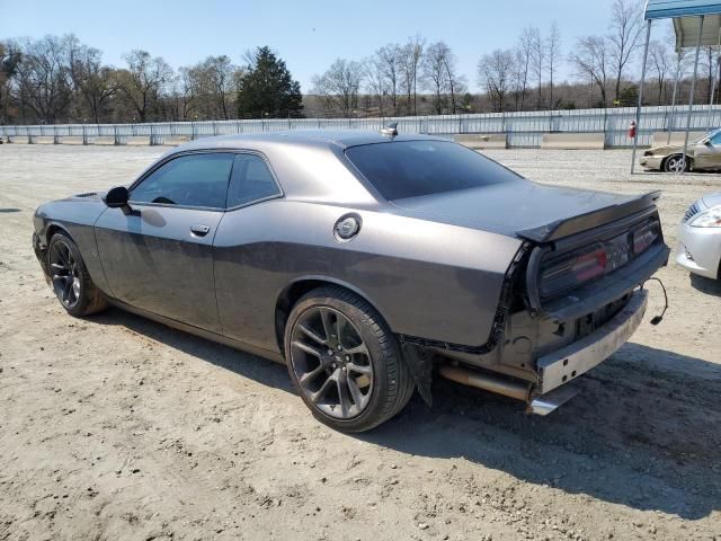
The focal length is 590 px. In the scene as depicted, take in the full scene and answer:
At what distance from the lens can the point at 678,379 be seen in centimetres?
367

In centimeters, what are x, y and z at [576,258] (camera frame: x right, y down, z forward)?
(100, -5, 272)

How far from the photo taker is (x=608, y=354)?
9.60ft

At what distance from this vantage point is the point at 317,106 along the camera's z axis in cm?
7975

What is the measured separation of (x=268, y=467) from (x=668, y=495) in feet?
6.06

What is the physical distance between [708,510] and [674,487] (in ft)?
0.56

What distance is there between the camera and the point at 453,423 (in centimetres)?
325

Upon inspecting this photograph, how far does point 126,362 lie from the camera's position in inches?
166

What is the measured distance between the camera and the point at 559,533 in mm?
2383

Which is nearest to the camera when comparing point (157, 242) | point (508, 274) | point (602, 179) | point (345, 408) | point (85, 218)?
point (508, 274)

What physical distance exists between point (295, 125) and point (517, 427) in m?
36.3

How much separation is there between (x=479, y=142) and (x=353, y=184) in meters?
28.0

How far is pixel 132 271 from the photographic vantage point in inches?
168

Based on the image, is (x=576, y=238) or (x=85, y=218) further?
(x=85, y=218)

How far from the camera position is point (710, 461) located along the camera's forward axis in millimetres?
2809

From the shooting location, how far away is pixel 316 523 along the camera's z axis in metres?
2.51

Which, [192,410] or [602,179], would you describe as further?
[602,179]

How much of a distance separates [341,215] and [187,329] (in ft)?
5.51

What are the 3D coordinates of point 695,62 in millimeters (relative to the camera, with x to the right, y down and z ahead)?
(8164, -5063, 14297)

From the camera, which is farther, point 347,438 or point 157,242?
point 157,242

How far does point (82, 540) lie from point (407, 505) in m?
1.38

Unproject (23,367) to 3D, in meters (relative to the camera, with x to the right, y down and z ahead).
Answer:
(-2.39, 0.69, 4.16)

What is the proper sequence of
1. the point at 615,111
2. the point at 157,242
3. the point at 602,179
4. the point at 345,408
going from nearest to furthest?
the point at 345,408 < the point at 157,242 < the point at 602,179 < the point at 615,111
